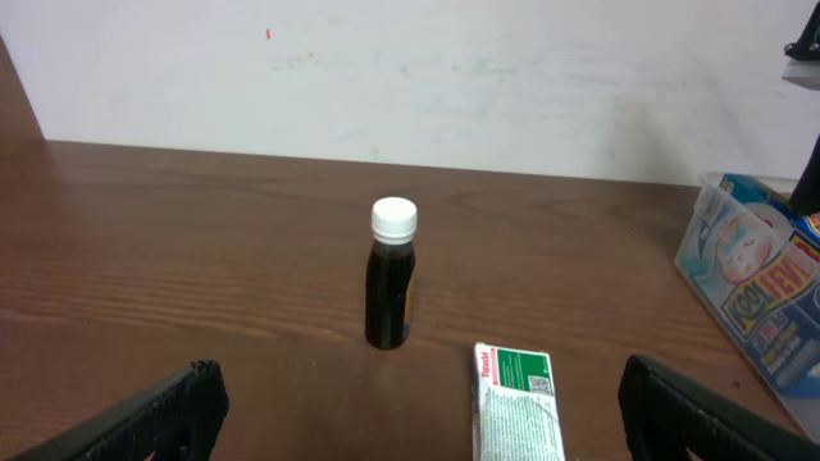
Input: How much should the hand move in the plane perpendicular to the gripper's axis to point right at the green-and-white box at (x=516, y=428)? [centimeters] Number only. Positive means left and down.
Output: (-5.9, +13.1)
Input: How far does the hand need to go straight ahead to be even with the white cap? [centimeters] Number only.
Output: 18.0
Input: How distant is the small dark bottle from the gripper fingertips? [centimeters] Number only.
Output: 18.6
Input: Lateral offset, tool tip to the white cap? [centimeters] Number only. Count left as positive.
Output: +1.2
Input: Estimate how much forward motion is left before the fingertips come level with the green-and-white box. [centimeters] Number only.
Output: 9.0
